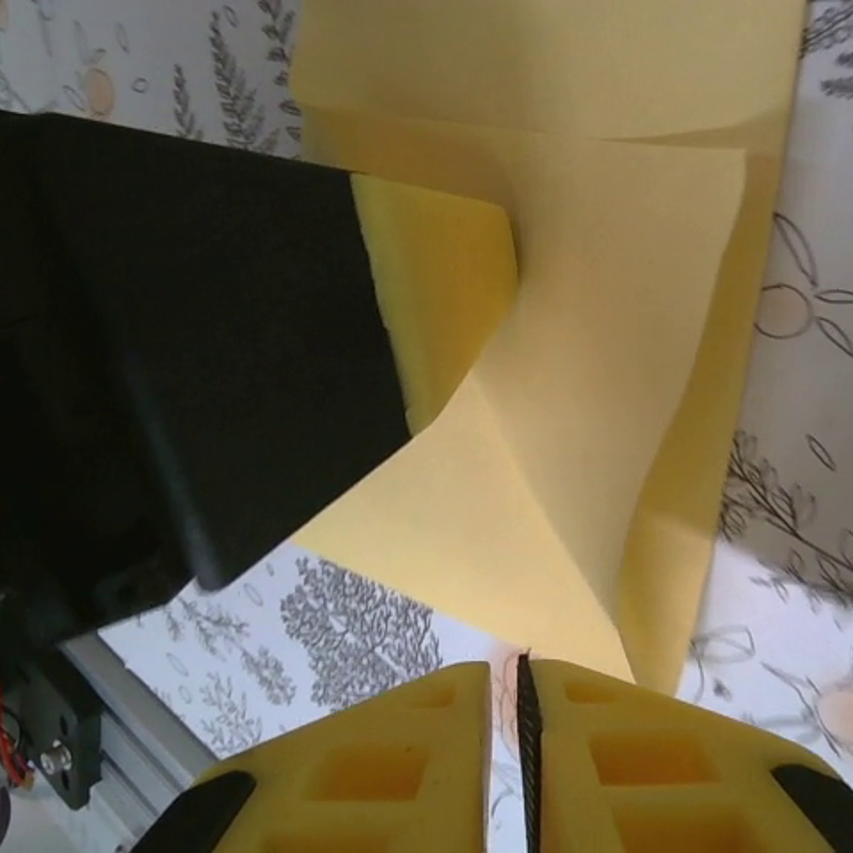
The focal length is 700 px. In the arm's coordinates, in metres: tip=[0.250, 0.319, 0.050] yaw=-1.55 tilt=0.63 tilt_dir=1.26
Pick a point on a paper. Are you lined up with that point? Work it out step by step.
Paper: pixel (601, 443)
Spot straight below the gripper: (630, 579)
Gap right in the image ≈ -0.005 m
Gap up in the image ≈ 0.024 m
Image right, in the arm's axes = (cos(yaw), sin(yaw)) = (cos(-1.55), sin(-1.55)) = (0.021, -1.000)
Image up, in the arm's axes = (-sin(yaw), cos(yaw)) = (1.000, 0.021)
Move = gap right × image right + gap up × image up = -0.005 × (0.021, -1.000) + 0.024 × (1.000, 0.021) = (0.024, 0.006) m
Goal = tip + move = (0.250, 0.319) + (0.024, 0.006) = (0.274, 0.325) m
Length of the move = √(0.024² + 0.006²) = 0.025 m
Lined up (within 0.02 m)? 0.025 ≥ 0.02, so no
